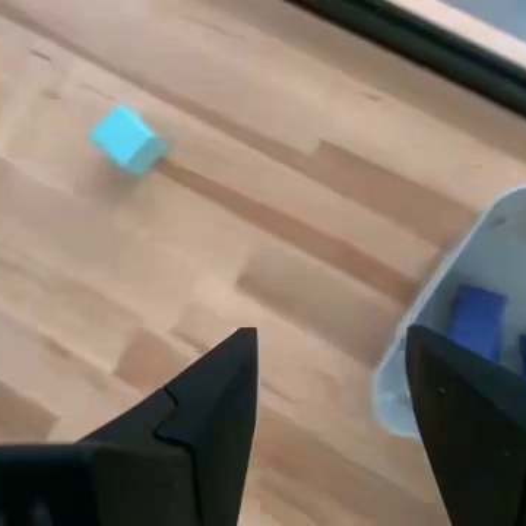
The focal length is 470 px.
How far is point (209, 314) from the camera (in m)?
0.32
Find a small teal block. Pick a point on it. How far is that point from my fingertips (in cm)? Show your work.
Where the fingertips would meet: at (339, 345), depth ~ 10.9 cm
Small teal block: at (126, 138), depth ~ 29.3 cm
Forward = object depth - fingertip depth = 29.3 - 10.9 = 18.4 cm
Right of the fingertips ~ -11.4 cm
Down from the fingertips ~ -9.7 cm
Straight-line distance = sqrt(forward**2 + right**2 + down**2) = sqrt(18.4**2 + (-11.4)**2 + (-9.7)**2) = 23.7 cm
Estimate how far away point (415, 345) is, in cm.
9.8
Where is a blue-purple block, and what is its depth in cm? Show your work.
Location: (474, 329)
Edges: (450, 316), (500, 327)
Size in pixels = sqrt((500 - 450)**2 + (327 - 316)**2) = 51 px
Real size ~ 2.9 cm
Depth = focal length * real size / size in pixels = 470 * 2.9 / 51 = 26.7 cm
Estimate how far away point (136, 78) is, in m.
0.33
